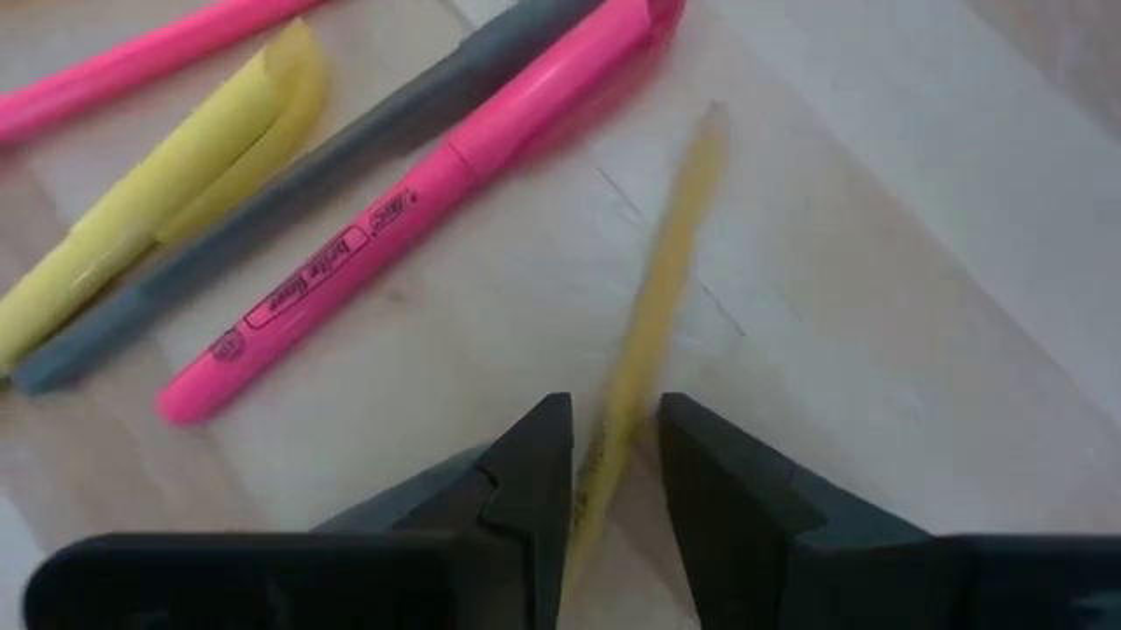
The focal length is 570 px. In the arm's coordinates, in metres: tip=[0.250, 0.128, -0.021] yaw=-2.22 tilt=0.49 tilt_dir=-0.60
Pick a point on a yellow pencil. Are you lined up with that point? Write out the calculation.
Yellow pencil: at (652, 333)
Where the gripper would land: (616, 415)
Gap right in the image ≈ 0.007 m
Gap up in the image ≈ 0.015 m
Image right, in the arm's axes = (cos(yaw), sin(yaw)) = (cos(-2.22), sin(-2.22)) = (-0.605, -0.797)
Image up, in the arm's axes = (-sin(yaw), cos(yaw)) = (0.797, -0.605)
Move = gap right · image right + gap up · image up = 0.007 · (-0.605, -0.797) + 0.015 · (0.797, -0.605) = (0.008, -0.015) m
Target = tip + move = (0.250, 0.128) + (0.008, -0.015) = (0.258, 0.113) m
Distance to move = √(0.008² + (-0.015)²) = 0.017 m
Lined up (within 0.02 m)? 0.017 < 0.02, so yes
